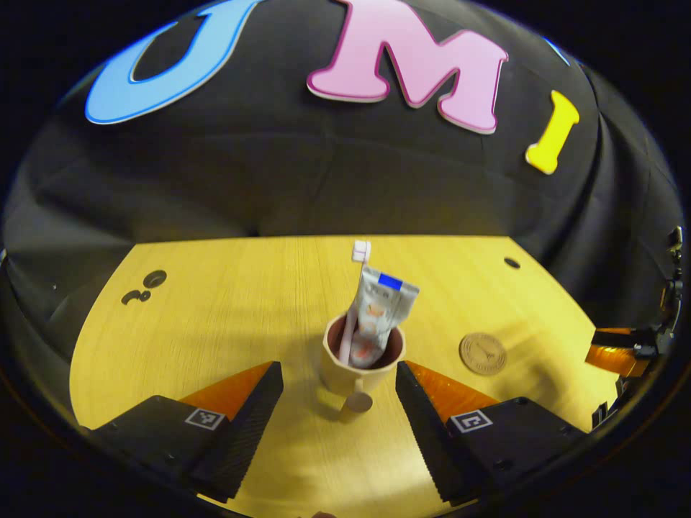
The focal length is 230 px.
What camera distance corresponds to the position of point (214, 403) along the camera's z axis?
2.92 inches

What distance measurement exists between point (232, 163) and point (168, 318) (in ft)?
0.964

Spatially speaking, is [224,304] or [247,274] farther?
[247,274]

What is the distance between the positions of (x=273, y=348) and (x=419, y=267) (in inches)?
12.81

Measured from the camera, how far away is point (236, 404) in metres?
0.078

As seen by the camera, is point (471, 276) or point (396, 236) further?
point (396, 236)

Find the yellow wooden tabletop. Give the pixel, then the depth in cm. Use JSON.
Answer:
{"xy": [206, 316], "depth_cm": 29.0}

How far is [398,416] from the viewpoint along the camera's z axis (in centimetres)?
19.9

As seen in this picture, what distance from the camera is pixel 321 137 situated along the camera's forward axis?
303mm

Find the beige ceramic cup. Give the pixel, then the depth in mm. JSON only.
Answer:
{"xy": [348, 375], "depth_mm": 172}

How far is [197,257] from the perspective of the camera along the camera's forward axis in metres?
0.403

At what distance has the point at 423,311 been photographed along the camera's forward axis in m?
0.351

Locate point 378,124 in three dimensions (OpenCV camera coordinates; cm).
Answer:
(5.1, -23.5, 29.5)

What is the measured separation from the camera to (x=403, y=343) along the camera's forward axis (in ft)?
0.616

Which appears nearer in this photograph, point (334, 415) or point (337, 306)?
point (334, 415)

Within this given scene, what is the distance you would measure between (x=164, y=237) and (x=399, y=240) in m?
0.548

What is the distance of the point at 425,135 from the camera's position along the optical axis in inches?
12.53

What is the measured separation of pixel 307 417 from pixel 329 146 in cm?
41.3

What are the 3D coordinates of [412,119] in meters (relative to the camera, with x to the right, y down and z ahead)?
(0.106, -0.251, 0.291)
